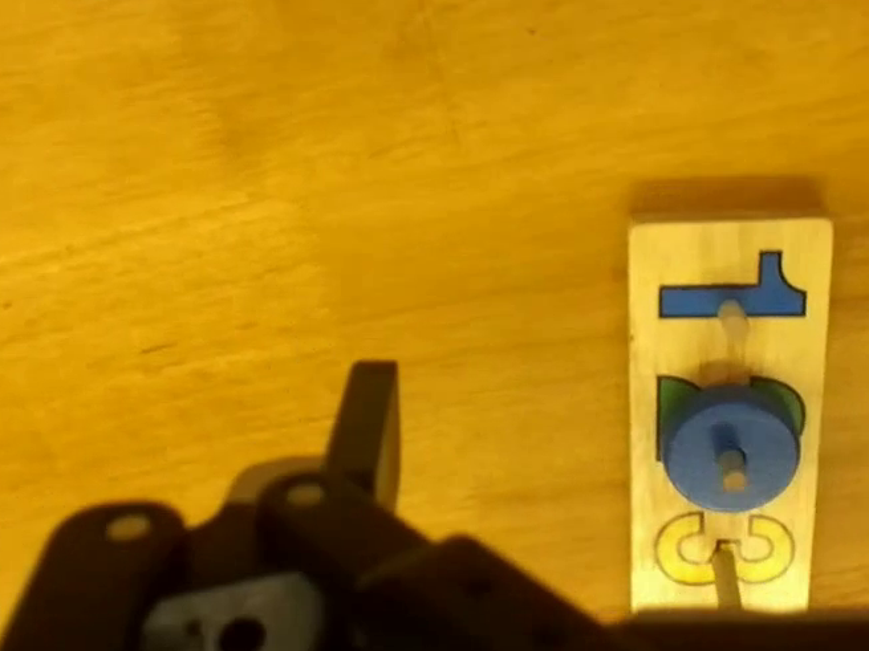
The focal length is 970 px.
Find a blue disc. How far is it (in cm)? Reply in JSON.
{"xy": [734, 435], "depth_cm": 27.4}
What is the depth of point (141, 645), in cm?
9.1
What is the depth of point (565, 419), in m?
0.298
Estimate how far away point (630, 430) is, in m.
0.297
